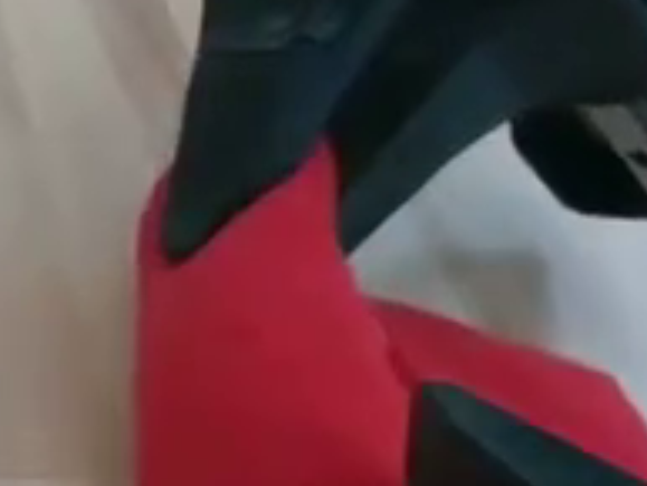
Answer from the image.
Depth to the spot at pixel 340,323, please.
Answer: Around 14.4 cm.
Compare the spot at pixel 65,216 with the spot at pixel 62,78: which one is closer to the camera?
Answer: The spot at pixel 65,216.
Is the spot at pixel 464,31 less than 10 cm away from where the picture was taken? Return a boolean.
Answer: False
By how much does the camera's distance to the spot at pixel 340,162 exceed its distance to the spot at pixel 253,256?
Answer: Around 3.0 cm.
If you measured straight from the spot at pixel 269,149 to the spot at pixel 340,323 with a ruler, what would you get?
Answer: Around 3.4 cm.
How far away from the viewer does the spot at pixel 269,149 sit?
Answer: Around 16.5 cm.
